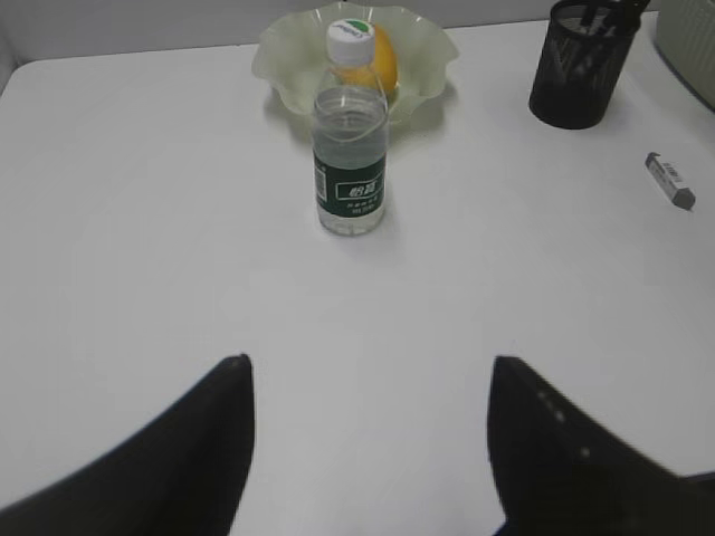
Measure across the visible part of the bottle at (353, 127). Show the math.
Real span: about 5.4 cm
Opposite edges: (313, 127), (387, 127)
Span in the image = 387 - 313 = 74 px
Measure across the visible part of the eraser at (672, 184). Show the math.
Real span: about 6.4 cm
Opposite edges: (650, 153), (690, 208)
Span in the image = sqrt((690 - 650)^2 + (208 - 153)^2) = 68 px
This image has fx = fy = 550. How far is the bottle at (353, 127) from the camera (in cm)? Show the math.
Depth = focal length * real span / span in the image = 550 * 5.4 / 74 = 40.1 cm
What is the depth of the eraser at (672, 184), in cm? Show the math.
Depth = focal length * real span / span in the image = 550 * 6.4 / 68 = 51.8 cm
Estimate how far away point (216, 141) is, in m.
0.56
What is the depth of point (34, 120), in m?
0.58
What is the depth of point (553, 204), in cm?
49.4
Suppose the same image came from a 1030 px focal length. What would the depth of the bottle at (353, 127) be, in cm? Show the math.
Depth = focal length * real span / span in the image = 1030 * 5.4 / 74 = 75.2 cm
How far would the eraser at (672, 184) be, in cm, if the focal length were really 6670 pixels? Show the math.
Depth = focal length * real span / span in the image = 6670 * 6.4 / 68 = 627.8 cm
